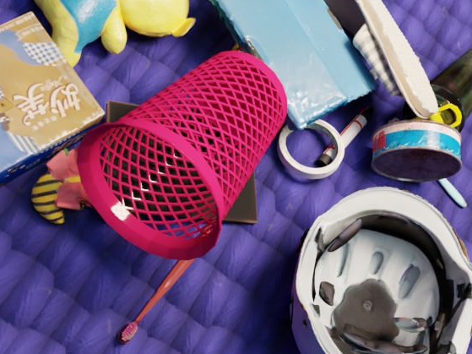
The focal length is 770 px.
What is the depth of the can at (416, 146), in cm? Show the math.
Edge pixels: (372, 150), (461, 150)
Real span parallel to the image plane ≈ 12.9 cm
Apparent span = 461 - 372 = 89 px
Depth = focal length · real span / apparent span = 770 · 12.9 / 89 = 111.6 cm
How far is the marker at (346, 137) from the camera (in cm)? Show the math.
Edge pixels: (372, 108), (316, 167)
Real span parallel to the image plane ≈ 12.1 cm
Apparent span = √((372 - 316)² + (167 - 108)²) = 81 px
Depth = focal length · real span / apparent span = 770 · 12.1 / 81 = 115.0 cm
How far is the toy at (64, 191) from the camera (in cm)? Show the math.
Edge pixels: (48, 160), (63, 223)
Real span parallel to the image plane ≈ 7.7 cm
Apparent span = √((63 - 48)² + (223 - 160)²) = 65 px
Depth = focal length · real span / apparent span = 770 · 7.7 / 65 = 91.2 cm
